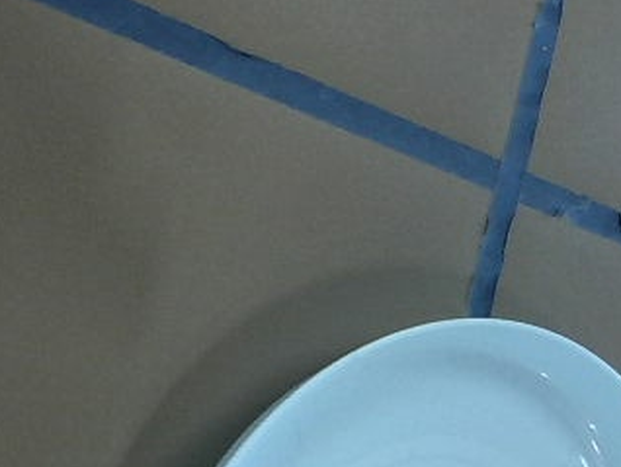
The 3D distance between the point at (190, 368) and the point at (227, 284) comes to 23 mm.
The distance from the camera to the point at (124, 47) is 221 mm.
The estimated distance from the point at (124, 47) to the point at (430, 219) is 102 mm.
In this image, the depth of the point at (139, 462) is roughly 227 mm.
